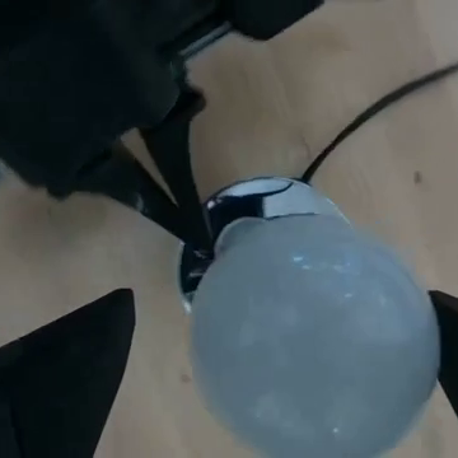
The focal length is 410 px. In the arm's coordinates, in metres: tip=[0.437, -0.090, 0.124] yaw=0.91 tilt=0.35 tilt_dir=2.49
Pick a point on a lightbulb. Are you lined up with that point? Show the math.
Lightbulb: at (316, 333)
Going straight down, the gripper lands at: (277, 300)
Offset right in the picture ≈ 0.006 m
Offset up in the picture ≈ -0.003 m
Picture right, in the arm's axes = (cos(yaw), sin(yaw)) = (cos(0.91), sin(0.91)) = (0.614, 0.790)
Picture up, in the arm's axes = (-sin(yaw), cos(yaw)) = (-0.790, 0.614)
Move = offset right × picture right + offset up × picture up = 0.006 × (0.614, 0.790) + (-0.003) × (-0.790, 0.614) = (0.006, 0.003) m
New position = tip + move = (0.437, -0.090) + (0.006, 0.003) = (0.443, -0.087) m
Length of the move = √(0.006² + 0.003²) = 0.007 m
Lined up (within 0.02 m)? 0.007 < 0.02, so yes
